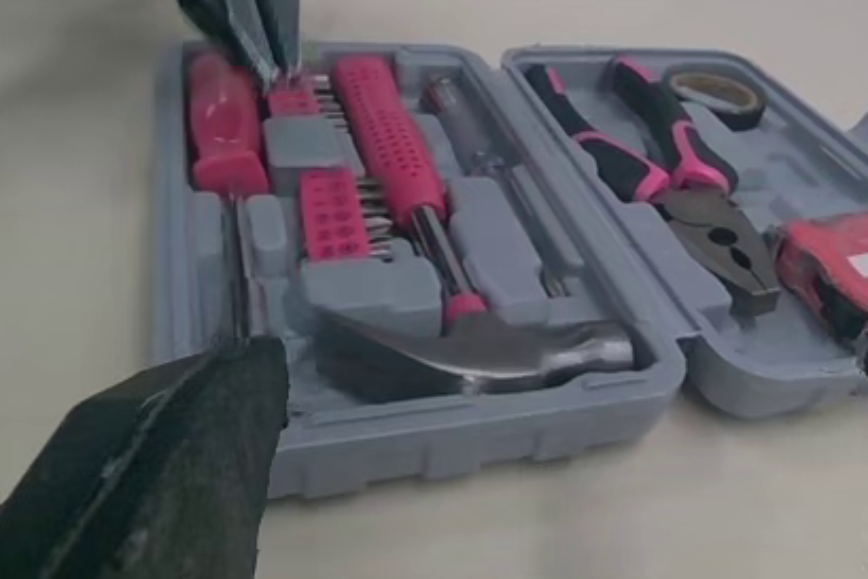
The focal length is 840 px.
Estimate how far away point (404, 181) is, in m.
0.250
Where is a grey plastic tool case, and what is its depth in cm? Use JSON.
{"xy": [614, 264], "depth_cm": 23.1}
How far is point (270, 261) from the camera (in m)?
0.217
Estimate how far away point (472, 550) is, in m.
0.171
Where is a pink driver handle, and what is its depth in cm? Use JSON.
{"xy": [397, 153], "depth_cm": 26.0}
